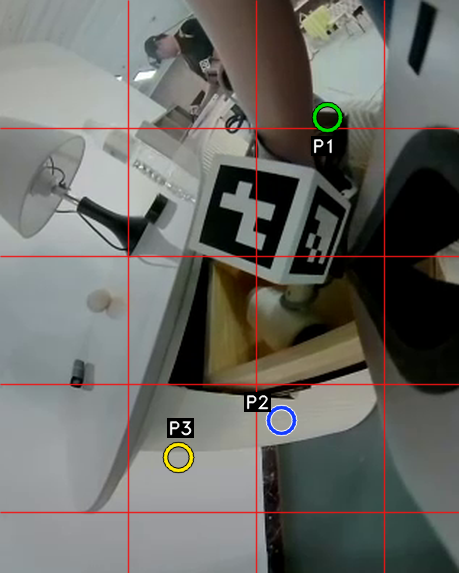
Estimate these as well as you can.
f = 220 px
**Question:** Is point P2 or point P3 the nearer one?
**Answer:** point P2

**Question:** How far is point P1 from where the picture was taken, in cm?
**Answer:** ~14.6 centimeters

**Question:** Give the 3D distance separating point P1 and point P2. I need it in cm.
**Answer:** ~43.1 centimeters

